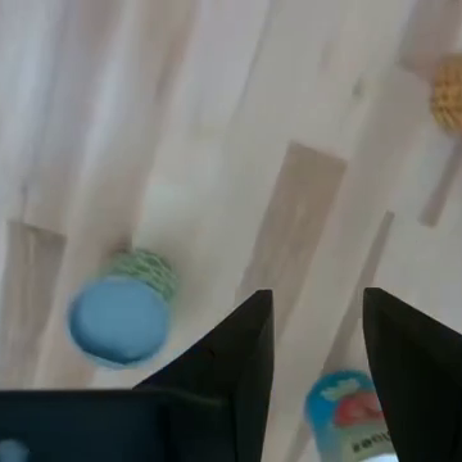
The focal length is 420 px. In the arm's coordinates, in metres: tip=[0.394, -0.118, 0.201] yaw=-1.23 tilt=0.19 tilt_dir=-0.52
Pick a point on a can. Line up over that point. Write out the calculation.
Can: pixel (343, 406)
Where the gripper would land: (253, 199)
Error right in the image ≈ 0.064 m
Error up in the image ≈ -0.157 m
Image right, in the arm's axes = (cos(yaw), sin(yaw)) = (cos(-1.23), sin(-1.23)) = (0.334, -0.942)
Image up, in the arm's axes = (-sin(yaw), cos(yaw)) = (0.942, 0.334)
Move = error right × image right + error up × image up = 0.064 × (0.334, -0.942) + (-0.157) × (0.942, 0.334) = (-0.127, -0.113) m
Target = tip + move = (0.394, -0.118) + (-0.127, -0.113) = (0.267, -0.231) m
Distance to move = √((-0.127)² + (-0.113)²) = 0.170 m
Lined up to begin with (within 0.02 m)? 0.170 ≥ 0.02, so no
